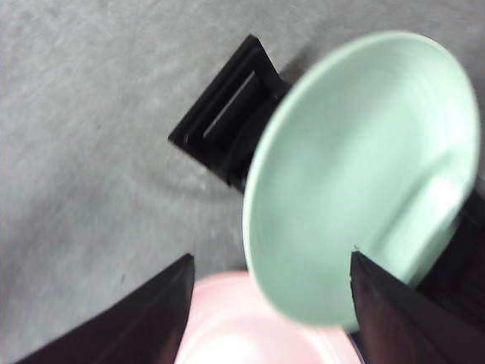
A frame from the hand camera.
Is the green plate at 365,164 situated within 25 centimeters of the tips of the gripper's fingers, straight-line?
Answer: Yep
In this view, are the fingertips located to the right of the pink plate at 236,335?
Answer: Yep
If the green plate at 365,164 is your reference, is the pink plate at 236,335 up or down in this image?
Answer: down
